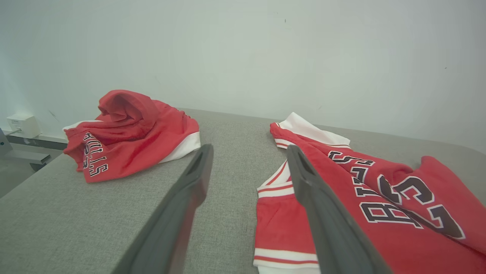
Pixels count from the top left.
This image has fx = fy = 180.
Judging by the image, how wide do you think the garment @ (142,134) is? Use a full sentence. The estimated width of the garment @ (142,134) is 0.110 meters.
